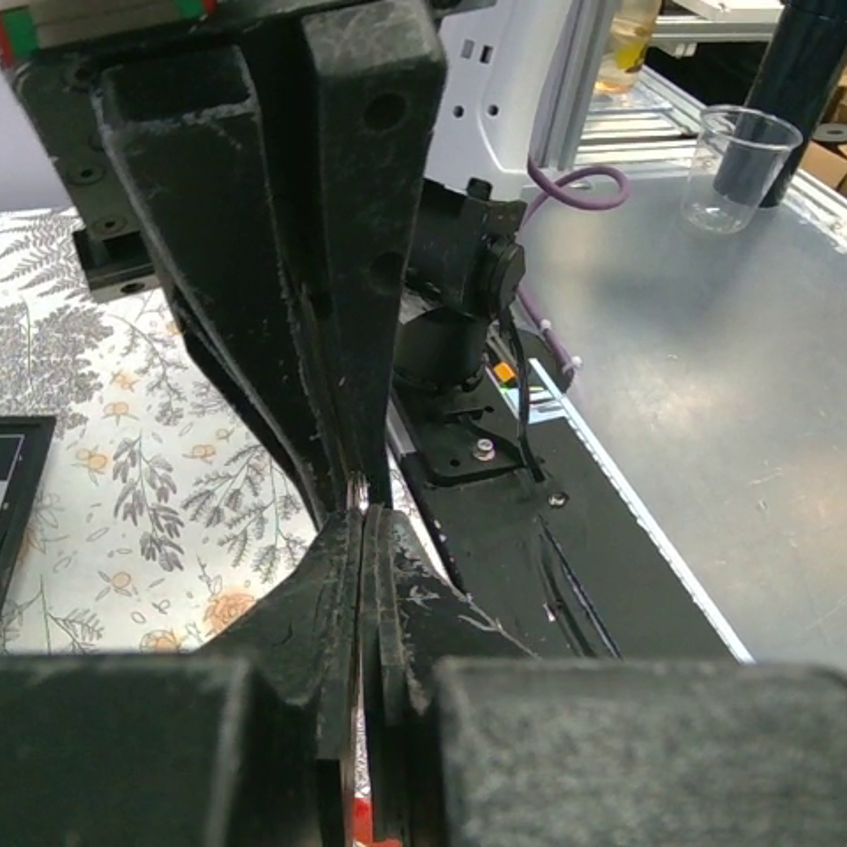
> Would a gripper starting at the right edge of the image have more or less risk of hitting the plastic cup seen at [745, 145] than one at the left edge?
more
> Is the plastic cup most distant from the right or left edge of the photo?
left
